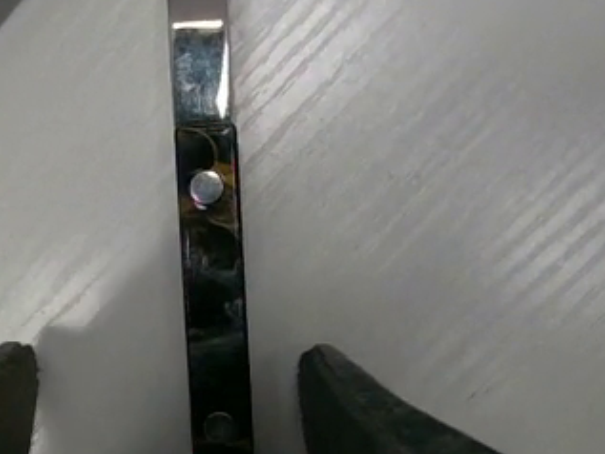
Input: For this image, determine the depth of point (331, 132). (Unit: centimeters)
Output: Around 15 cm
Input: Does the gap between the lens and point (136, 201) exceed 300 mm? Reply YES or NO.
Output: NO
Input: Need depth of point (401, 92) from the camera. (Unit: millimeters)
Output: Around 148 mm
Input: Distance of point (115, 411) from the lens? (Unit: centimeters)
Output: Around 14 cm
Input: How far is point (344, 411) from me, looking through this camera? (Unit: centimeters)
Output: Around 12 cm
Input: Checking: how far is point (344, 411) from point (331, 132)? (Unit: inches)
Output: Around 2 in
